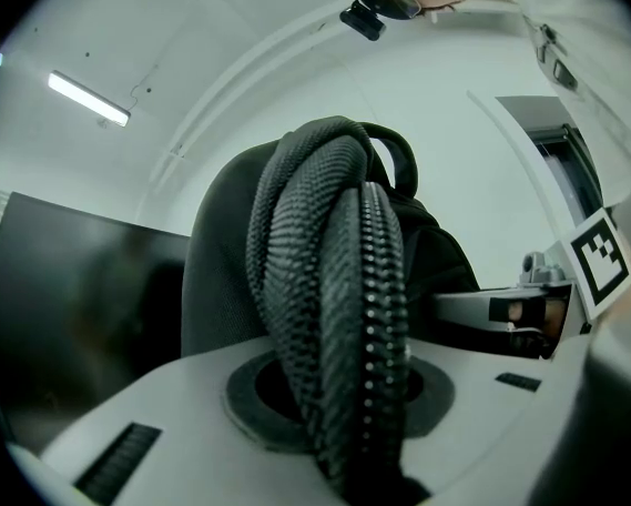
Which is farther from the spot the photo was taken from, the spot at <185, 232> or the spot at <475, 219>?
Measured from the camera, the farther of the spot at <185, 232> and the spot at <475, 219> is the spot at <185, 232>.

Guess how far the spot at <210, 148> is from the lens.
The distance from the camera to the spot at <210, 148> is 1825 mm.

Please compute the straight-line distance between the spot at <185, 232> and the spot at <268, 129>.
A string stretched from the spot at <185, 232> to the spot at <268, 129> would measure 1338 mm.

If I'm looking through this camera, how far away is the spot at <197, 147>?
The z-distance from the camera to the spot at <197, 147> is 1761 mm.

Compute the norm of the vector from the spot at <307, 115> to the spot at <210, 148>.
The spot at <307, 115> and the spot at <210, 148> are 1683 mm apart.

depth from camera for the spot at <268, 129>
Along the camera's viewing axis, the spot at <268, 129> is 1141 mm out.

